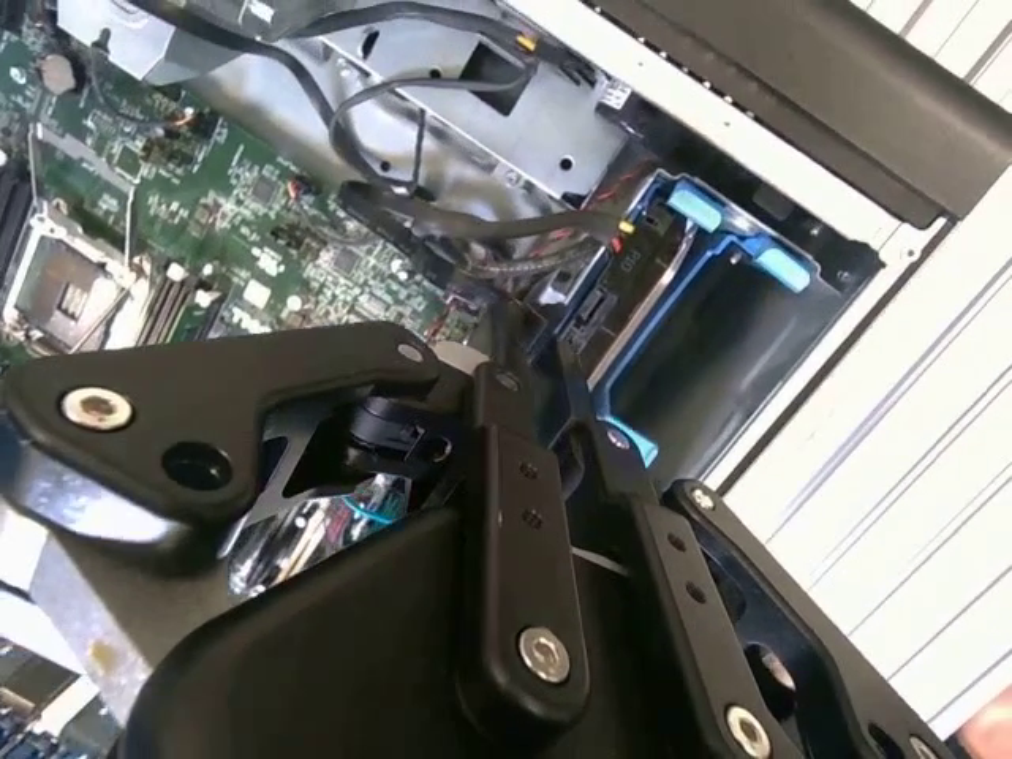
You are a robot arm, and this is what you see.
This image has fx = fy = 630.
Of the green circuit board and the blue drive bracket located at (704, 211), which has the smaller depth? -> blue drive bracket
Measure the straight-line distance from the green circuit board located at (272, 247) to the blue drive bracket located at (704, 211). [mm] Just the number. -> 252
